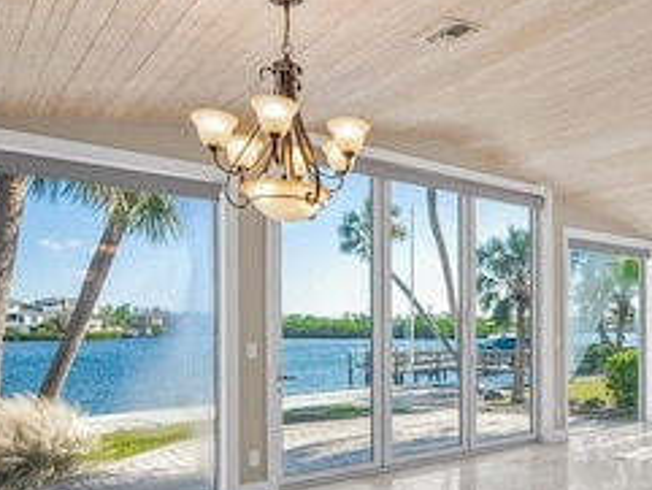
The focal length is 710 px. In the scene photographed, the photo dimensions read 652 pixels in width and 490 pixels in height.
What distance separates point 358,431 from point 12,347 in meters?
2.72

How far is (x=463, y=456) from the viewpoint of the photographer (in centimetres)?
661

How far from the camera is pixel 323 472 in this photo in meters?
6.00

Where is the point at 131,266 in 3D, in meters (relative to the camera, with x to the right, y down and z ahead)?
(-1.27, 0.19, 5.48)

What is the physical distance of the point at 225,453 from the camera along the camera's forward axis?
5.44 m

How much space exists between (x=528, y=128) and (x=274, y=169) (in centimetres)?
250

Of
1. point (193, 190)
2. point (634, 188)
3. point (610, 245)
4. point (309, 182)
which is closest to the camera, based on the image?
point (309, 182)

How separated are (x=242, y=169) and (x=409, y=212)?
3335 mm

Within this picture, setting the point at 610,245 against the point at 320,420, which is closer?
the point at 320,420

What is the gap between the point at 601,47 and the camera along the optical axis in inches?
151

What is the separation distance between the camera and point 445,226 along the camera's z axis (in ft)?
22.3

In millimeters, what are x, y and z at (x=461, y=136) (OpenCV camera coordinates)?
(1211, -922, 6114)

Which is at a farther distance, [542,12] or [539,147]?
[539,147]

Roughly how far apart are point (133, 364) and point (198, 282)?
29.1 inches

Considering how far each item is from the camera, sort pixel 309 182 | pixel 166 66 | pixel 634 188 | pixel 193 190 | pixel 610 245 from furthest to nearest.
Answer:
pixel 610 245 → pixel 634 188 → pixel 193 190 → pixel 166 66 → pixel 309 182

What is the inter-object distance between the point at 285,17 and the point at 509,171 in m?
3.97

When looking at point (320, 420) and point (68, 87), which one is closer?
point (68, 87)

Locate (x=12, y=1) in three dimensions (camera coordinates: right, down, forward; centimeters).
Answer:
(-117, -94, 336)

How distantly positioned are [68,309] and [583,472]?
419 centimetres

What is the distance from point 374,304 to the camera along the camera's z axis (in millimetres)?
6326

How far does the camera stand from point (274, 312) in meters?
5.71

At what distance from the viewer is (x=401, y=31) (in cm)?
374

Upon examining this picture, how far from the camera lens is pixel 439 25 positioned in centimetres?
366
